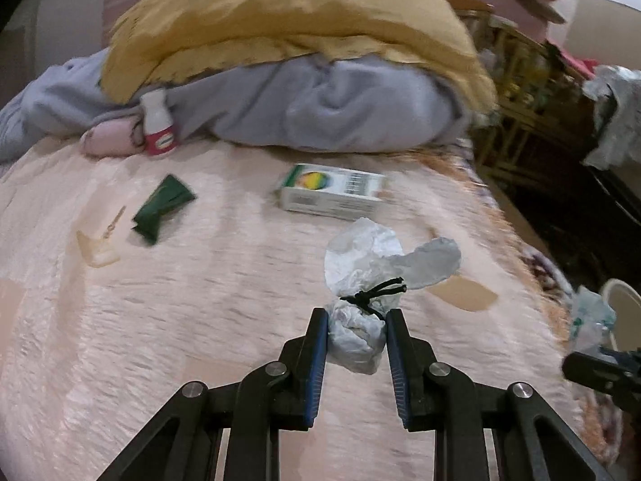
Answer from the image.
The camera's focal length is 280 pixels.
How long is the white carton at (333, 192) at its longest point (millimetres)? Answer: Estimated 105 millimetres.
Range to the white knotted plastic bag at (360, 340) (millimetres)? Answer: Maybe 113 millimetres.
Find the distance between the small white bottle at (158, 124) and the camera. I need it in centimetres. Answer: 30.6 centimetres, roughly.
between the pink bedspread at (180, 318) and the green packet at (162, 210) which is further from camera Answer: The green packet is the more distant one.
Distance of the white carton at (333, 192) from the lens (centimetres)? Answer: I'd say 27.9 centimetres.
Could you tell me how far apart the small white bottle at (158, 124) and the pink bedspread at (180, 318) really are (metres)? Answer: It comes to 0.313 metres.
